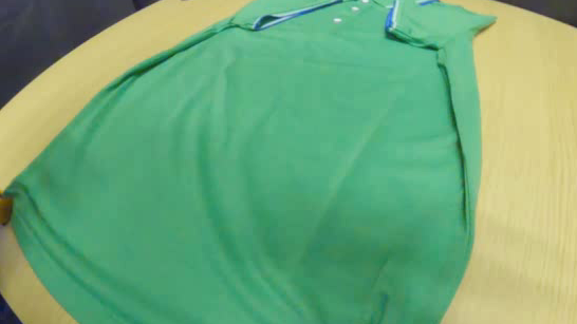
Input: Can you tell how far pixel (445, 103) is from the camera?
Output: 24.0 centimeters
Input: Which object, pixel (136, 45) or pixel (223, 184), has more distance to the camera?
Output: pixel (136, 45)
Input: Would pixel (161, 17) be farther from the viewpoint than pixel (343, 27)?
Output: yes
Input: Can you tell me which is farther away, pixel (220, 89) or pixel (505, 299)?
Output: pixel (220, 89)
